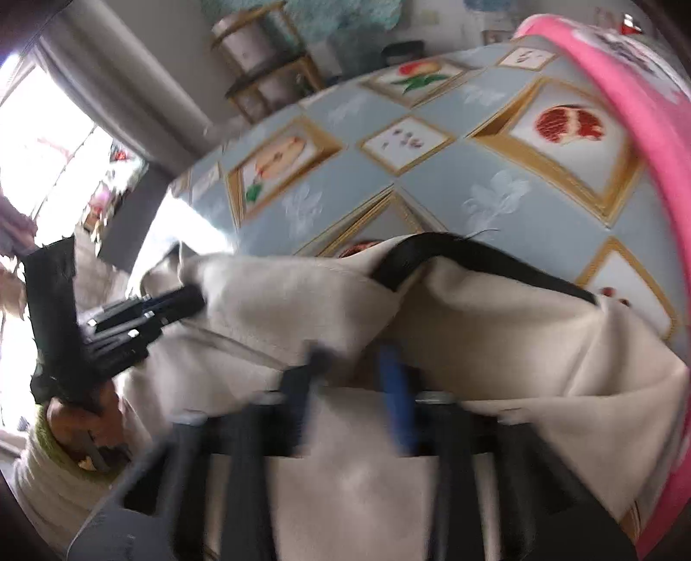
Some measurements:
The garment near (281, 302) lies at roughly 13.3 cm from the camera.
The surface at (258, 84) lies at roughly 85.4 cm from the camera.
In camera coordinates, the surface at (354, 182) has a depth of 20.8 cm.
In this photo, of the surface at (558, 265) and the surface at (375, 207), the one closer to the camera is the surface at (558, 265).
The distance from the camera to the surface at (573, 335) is 7.8 cm.
The surface at (425, 151) lies at roughly 19.5 cm from the camera.
